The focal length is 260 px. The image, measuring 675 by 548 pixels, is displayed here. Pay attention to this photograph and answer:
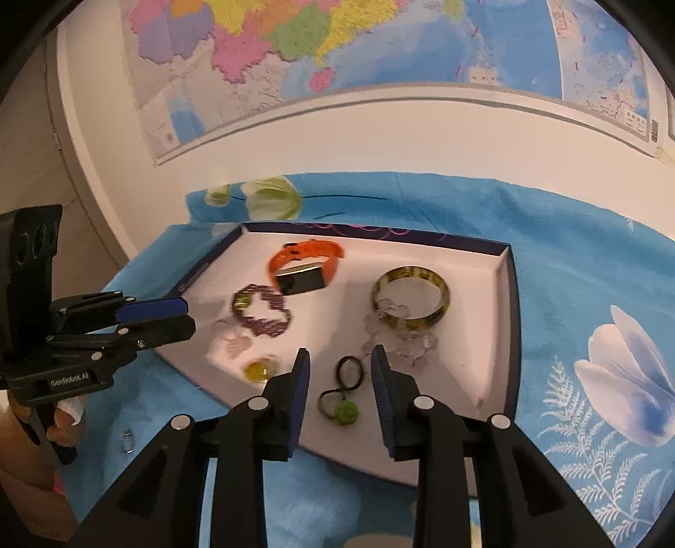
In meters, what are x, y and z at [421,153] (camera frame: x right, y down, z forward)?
(0.095, -0.160, 0.260)

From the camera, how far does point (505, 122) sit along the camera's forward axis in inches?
7.32

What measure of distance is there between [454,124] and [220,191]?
40.1 centimetres

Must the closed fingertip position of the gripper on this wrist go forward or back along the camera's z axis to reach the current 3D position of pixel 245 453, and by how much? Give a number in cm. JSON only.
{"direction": "back", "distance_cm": 7.2}

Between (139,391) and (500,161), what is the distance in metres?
0.439

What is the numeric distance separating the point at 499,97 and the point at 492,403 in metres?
0.278

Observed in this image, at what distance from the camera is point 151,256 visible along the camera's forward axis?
14.80 inches

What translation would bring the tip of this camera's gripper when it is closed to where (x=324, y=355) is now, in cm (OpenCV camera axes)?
(-1.2, 0.9, 4.8)

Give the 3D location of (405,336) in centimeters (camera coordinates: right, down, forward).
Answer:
(4.5, 3.1, 17.0)

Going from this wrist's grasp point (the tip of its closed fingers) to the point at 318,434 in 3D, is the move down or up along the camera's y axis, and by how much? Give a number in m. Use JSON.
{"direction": "down", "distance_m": 0.049}

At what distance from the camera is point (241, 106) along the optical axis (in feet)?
0.982

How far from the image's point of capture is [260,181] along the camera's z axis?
1.240ft

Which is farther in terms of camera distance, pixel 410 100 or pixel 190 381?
pixel 410 100

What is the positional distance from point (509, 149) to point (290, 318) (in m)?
0.285

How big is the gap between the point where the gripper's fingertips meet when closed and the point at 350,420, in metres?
0.038

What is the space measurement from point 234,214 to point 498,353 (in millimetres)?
448

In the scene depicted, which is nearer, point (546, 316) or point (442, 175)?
point (546, 316)

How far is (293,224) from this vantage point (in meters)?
0.269

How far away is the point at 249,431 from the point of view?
65 mm

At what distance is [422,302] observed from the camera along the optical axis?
0.193m

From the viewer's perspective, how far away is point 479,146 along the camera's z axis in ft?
0.725

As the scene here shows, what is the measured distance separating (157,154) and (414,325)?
0.668 m

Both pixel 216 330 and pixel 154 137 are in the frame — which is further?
pixel 154 137

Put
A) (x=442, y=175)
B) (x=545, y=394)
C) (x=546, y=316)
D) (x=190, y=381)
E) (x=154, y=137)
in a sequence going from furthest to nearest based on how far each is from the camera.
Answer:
(x=154, y=137) > (x=442, y=175) > (x=190, y=381) > (x=546, y=316) > (x=545, y=394)

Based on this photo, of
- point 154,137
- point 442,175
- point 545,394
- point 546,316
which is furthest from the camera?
point 154,137

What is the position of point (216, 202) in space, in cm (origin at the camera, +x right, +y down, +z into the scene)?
(-23.6, -17.2, 43.7)

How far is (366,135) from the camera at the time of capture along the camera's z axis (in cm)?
27.2
